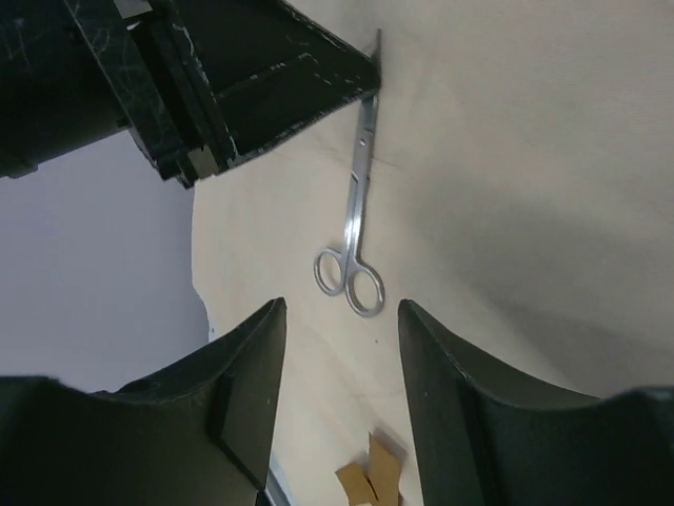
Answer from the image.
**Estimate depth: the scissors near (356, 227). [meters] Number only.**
0.215

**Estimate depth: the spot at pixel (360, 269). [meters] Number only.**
0.217

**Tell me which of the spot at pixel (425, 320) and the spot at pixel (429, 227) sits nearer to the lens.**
spot at pixel (425, 320)

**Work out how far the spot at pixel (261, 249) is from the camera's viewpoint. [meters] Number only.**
0.326

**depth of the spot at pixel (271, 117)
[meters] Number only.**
0.150

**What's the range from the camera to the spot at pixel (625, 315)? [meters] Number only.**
0.115

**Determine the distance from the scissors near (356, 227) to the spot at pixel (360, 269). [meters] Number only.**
0.022

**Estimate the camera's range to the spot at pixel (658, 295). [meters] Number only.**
0.107

